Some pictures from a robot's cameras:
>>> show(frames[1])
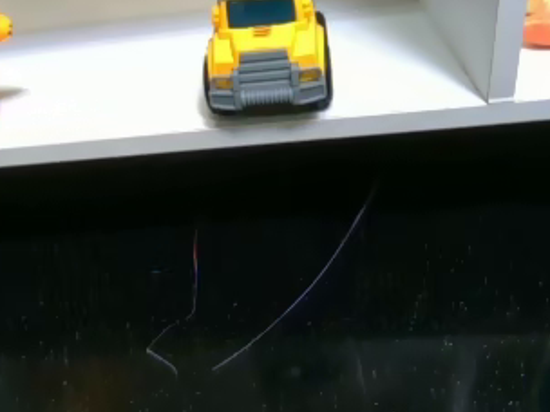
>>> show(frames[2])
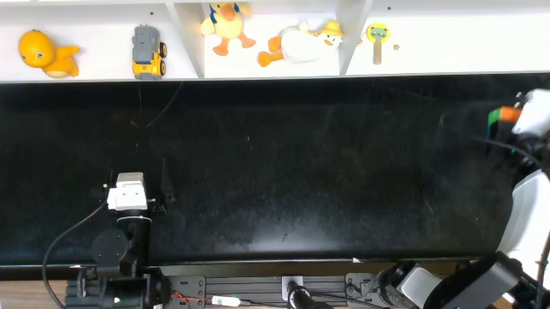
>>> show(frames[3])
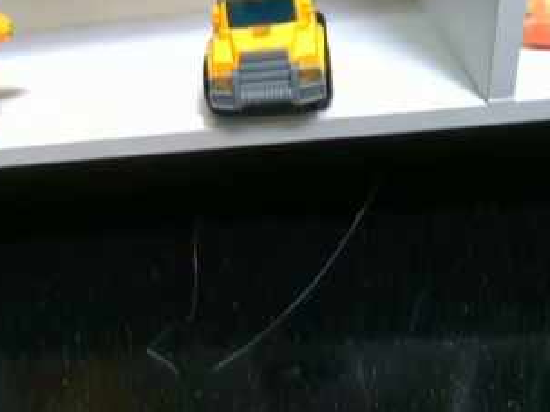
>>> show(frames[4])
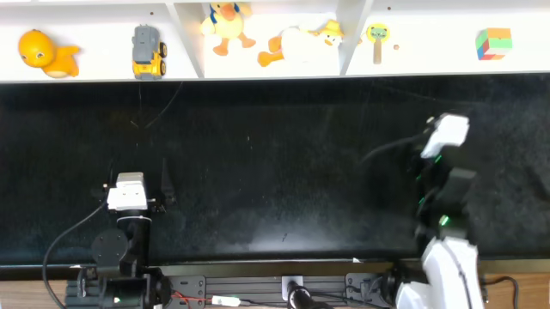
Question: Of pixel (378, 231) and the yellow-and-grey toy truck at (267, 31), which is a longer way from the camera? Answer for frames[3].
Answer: Pixel (378, 231).

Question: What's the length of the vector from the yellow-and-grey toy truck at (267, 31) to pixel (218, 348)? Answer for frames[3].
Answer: Around 15.9 cm.

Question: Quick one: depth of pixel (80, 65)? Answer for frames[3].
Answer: Around 38.5 cm.

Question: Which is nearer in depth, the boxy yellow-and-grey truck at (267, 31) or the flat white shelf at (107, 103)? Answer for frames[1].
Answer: The boxy yellow-and-grey truck.

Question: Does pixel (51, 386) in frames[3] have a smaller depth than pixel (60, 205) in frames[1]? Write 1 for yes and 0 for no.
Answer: 1

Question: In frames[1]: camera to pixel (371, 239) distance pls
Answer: Around 36.6 cm.

